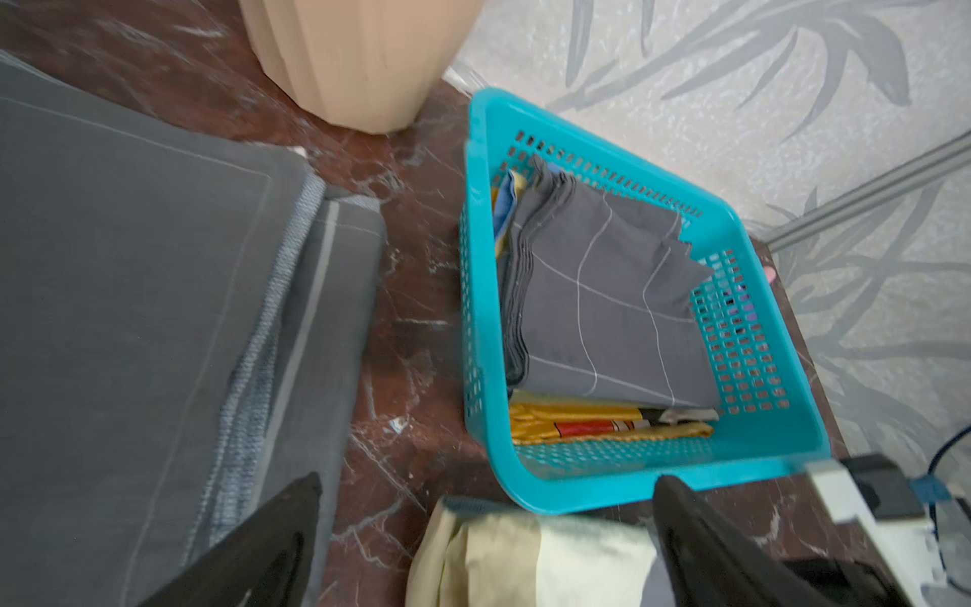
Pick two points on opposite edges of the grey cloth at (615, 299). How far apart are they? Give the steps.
True size ≈ 17.4 cm
Opposite edges: (605, 398), (626, 198)
Apparent size = √((626 - 605)² + (398 - 198)²) = 201 px
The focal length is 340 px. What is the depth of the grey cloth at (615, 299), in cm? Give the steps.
Distance from the camera = focal length × true size / apparent size = 340 × 17.4 / 201 = 29.4 cm
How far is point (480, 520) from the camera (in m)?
0.199
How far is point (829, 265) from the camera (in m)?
0.660
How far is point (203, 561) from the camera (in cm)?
6.5
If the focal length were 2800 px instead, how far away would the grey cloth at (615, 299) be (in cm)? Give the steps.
Distance from the camera = focal length × true size / apparent size = 2800 × 17.4 / 201 = 242.4 cm
